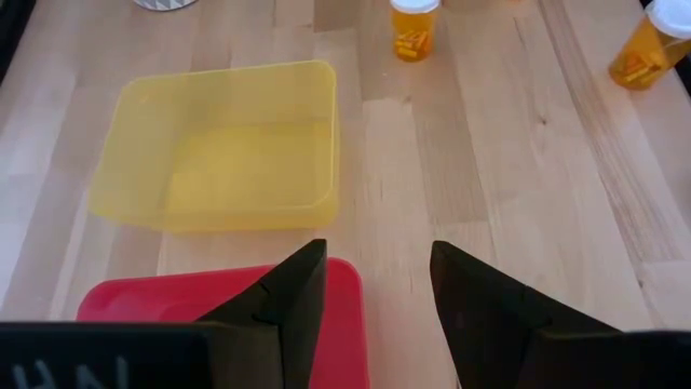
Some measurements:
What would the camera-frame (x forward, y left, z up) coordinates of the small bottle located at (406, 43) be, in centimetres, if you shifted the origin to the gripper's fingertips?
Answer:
(22.5, -4.5, 16.7)
